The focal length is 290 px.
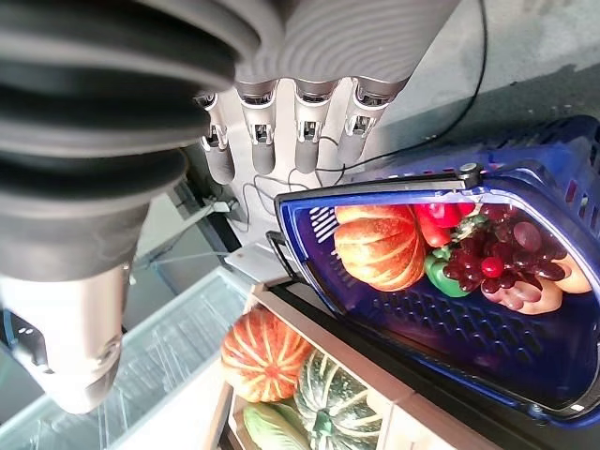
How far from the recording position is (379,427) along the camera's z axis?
1.562ft

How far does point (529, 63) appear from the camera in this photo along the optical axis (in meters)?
0.440

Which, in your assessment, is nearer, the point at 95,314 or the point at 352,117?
the point at 95,314

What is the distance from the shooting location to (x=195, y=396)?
0.972 m

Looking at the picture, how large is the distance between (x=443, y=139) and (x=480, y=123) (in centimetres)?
6.8

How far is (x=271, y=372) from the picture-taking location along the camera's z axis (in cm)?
66.8

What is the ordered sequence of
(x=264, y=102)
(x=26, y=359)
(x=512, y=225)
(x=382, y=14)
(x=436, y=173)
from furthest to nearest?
(x=512, y=225) > (x=436, y=173) > (x=264, y=102) > (x=26, y=359) > (x=382, y=14)

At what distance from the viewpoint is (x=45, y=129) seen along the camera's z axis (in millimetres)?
41

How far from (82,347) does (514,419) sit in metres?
0.503

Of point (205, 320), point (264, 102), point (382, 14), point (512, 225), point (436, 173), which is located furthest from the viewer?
point (205, 320)

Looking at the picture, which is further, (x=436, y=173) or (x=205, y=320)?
(x=205, y=320)

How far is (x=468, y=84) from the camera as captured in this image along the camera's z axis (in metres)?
0.511

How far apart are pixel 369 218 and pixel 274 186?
34.29 inches

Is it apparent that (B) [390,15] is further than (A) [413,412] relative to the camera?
No

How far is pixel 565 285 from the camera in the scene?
0.384 m

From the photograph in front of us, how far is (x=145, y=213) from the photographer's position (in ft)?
0.221

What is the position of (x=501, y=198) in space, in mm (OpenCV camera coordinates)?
(172, -34, 240)

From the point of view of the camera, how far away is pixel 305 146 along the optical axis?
16.4 cm

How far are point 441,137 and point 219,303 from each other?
1.228 m

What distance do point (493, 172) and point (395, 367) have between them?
36.2cm

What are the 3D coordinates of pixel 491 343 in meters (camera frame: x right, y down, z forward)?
(0.295, 0.148, 0.430)

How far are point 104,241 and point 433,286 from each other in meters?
0.601

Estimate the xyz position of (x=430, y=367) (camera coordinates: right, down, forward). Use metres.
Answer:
(0.222, 0.195, 0.462)
